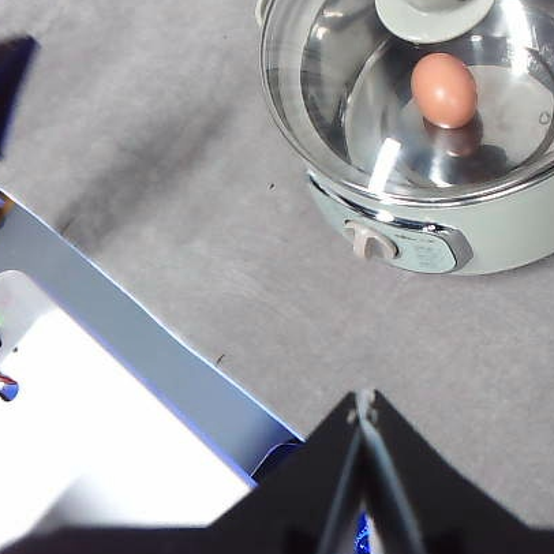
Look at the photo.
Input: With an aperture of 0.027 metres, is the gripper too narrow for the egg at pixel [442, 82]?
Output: yes
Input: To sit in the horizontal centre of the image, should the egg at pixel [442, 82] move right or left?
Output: left
